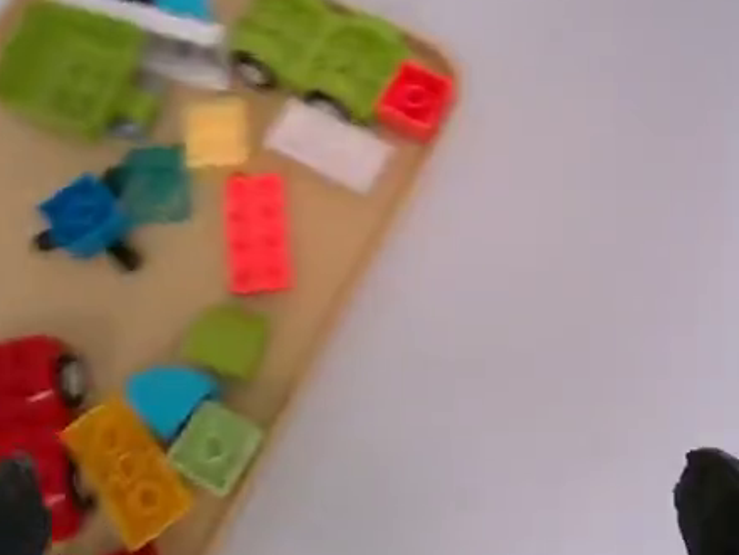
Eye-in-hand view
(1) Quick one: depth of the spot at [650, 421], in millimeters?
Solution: Somewhere near 334 mm.
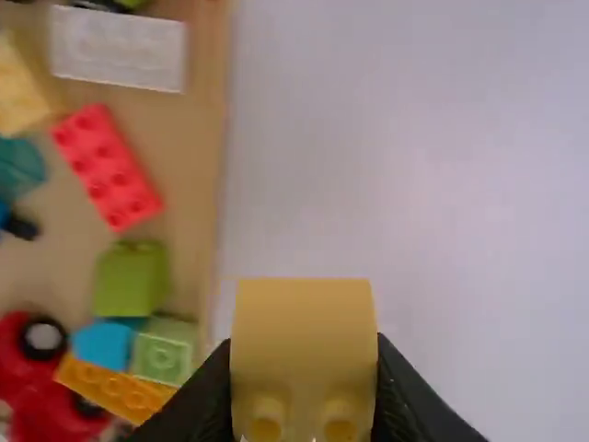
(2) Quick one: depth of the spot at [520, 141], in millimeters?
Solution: Somewhere near 178 mm.
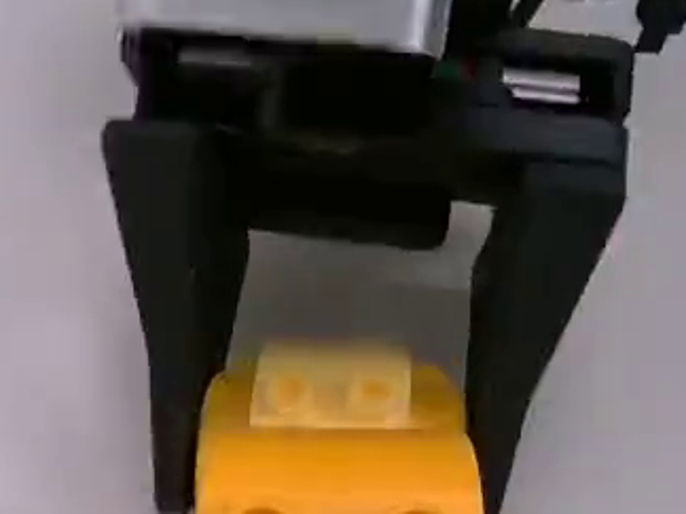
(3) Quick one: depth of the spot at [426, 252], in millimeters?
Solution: Somewhere near 239 mm.
